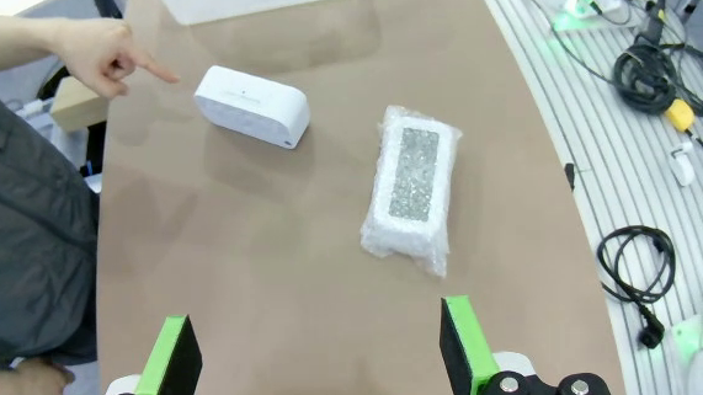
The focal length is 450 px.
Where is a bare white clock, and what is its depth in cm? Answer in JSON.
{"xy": [250, 106], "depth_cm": 50.0}
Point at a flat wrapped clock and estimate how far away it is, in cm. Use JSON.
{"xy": [410, 180], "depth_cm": 45.8}
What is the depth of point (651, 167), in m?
0.628
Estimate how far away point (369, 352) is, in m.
0.445
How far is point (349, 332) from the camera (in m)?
0.455
